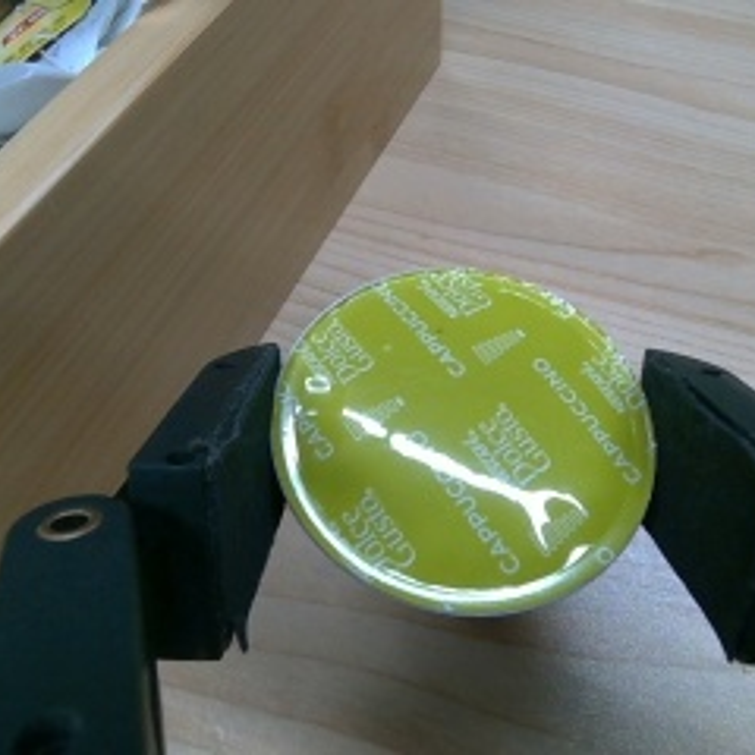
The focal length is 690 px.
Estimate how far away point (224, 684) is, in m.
0.129
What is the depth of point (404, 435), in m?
0.083
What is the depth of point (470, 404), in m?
0.085
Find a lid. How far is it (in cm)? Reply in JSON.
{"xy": [464, 448], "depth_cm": 8.2}
